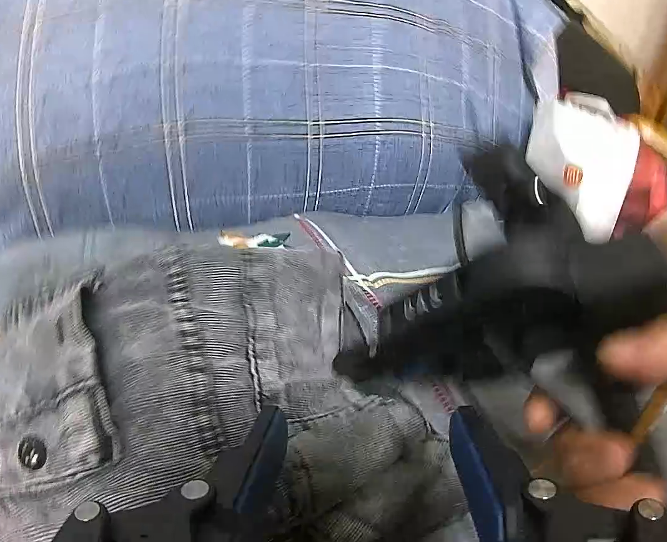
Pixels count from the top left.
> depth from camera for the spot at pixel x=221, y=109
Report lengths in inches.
14.5 inches.
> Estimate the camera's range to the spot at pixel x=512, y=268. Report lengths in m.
0.123 metres.
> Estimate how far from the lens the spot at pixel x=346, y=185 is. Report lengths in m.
0.479 metres.
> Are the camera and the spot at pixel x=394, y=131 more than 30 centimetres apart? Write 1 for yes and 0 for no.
1
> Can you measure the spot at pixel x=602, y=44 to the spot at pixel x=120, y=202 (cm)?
115.9 centimetres.
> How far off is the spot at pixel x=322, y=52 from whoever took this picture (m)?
0.395 metres.
